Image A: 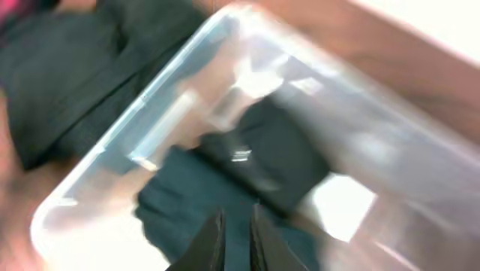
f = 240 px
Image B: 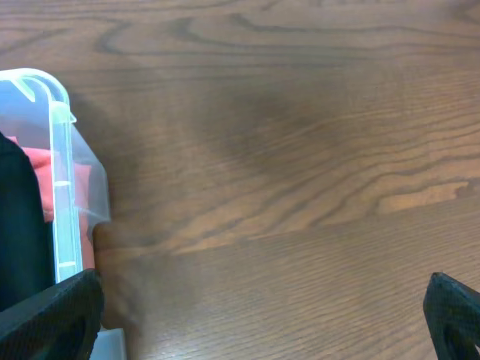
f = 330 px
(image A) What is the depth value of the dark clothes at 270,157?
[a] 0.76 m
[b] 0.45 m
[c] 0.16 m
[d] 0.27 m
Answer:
[d] 0.27 m
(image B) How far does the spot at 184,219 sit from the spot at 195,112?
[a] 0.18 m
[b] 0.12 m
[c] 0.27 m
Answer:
[b] 0.12 m
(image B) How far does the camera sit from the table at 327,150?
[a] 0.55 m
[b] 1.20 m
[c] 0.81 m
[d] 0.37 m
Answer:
[d] 0.37 m
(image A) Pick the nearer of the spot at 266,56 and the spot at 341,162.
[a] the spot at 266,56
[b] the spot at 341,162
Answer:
[a] the spot at 266,56
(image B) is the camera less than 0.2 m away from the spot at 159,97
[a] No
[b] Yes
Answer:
[a] No
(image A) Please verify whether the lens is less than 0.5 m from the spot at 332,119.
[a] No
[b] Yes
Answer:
[b] Yes
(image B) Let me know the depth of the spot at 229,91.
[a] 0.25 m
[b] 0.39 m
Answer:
[b] 0.39 m
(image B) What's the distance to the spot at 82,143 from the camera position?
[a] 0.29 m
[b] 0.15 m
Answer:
[a] 0.29 m
